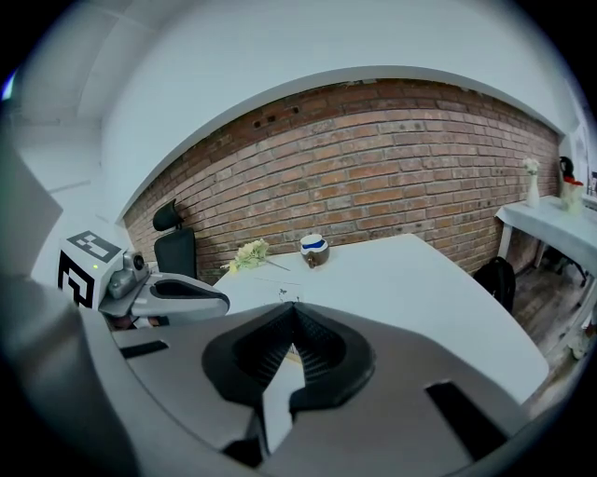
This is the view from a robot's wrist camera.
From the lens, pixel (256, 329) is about 0.067 m away.
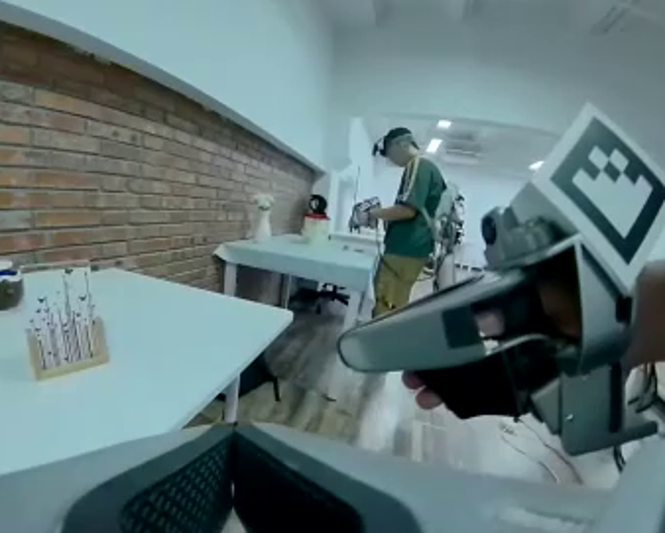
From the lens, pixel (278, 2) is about 1.546 m away.
